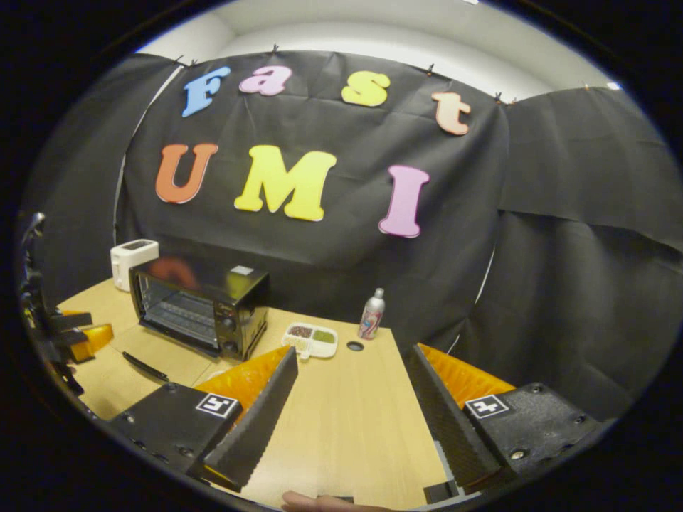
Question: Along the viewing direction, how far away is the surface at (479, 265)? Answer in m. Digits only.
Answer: 0.859

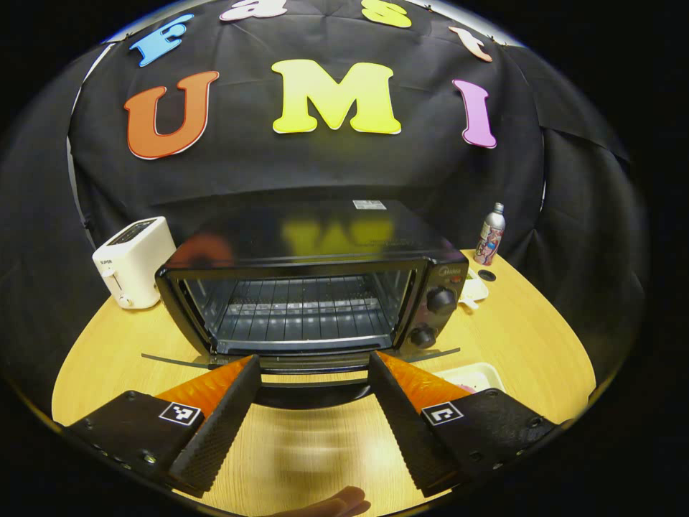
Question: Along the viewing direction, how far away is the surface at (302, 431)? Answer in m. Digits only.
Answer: 0.186

